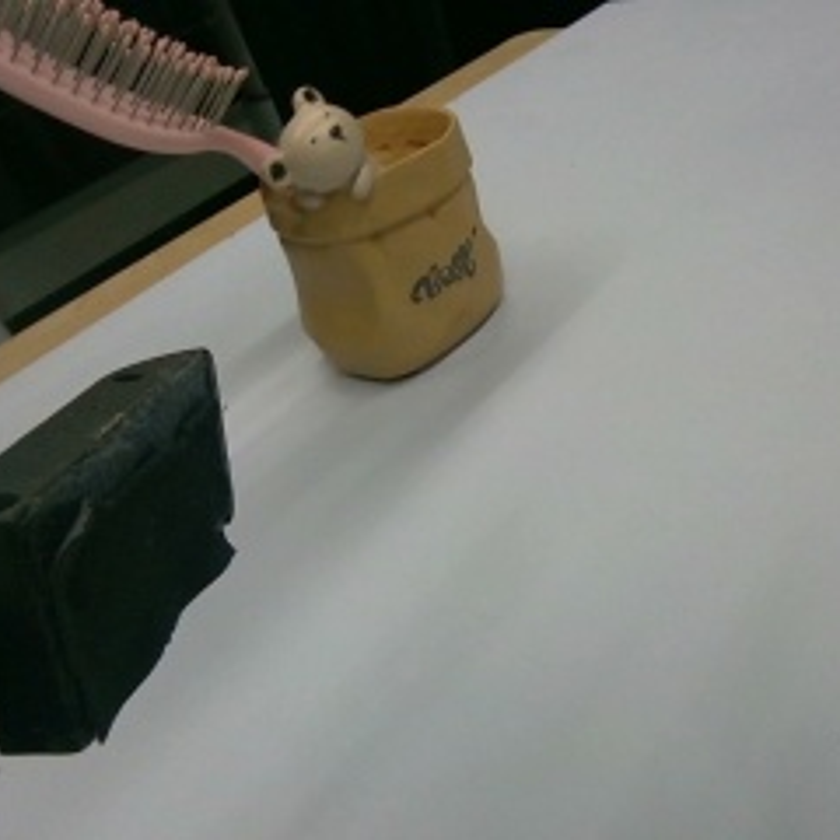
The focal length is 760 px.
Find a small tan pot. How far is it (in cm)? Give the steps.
Position in the image: (393, 253)
Edge pixels: (295, 274), (478, 215)
Size in the image = √((478 - 295)² + (274 - 215)²) = 192 px
Actual size ≈ 7.1 cm
Depth = focal length × actual size / size in the image = 760 × 7.1 / 192 = 28.1 cm
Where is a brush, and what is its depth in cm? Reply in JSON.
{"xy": [64, 54], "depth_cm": 20.4}
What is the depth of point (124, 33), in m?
0.215
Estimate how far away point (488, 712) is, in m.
0.182
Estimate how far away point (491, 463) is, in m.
0.249
